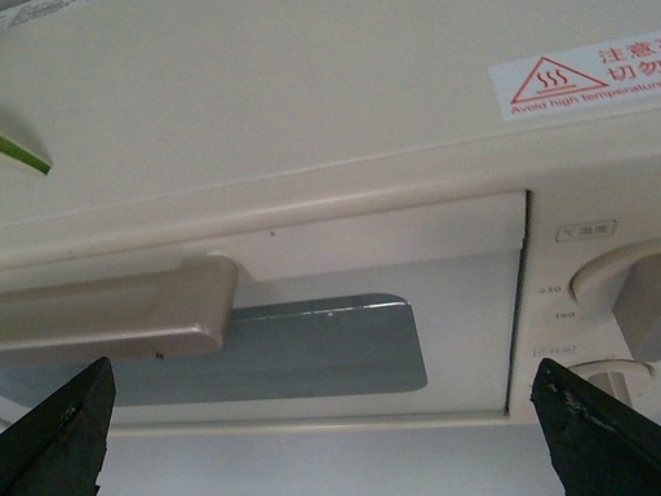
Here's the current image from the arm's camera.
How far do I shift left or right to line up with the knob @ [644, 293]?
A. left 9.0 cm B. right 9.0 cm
B
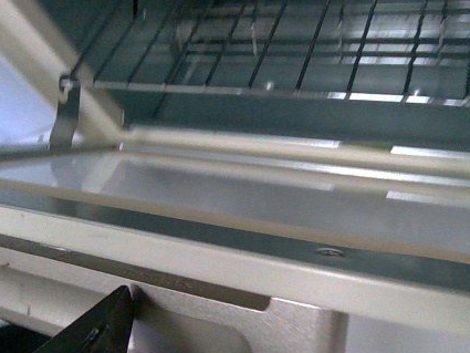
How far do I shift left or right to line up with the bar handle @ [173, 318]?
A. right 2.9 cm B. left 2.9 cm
B
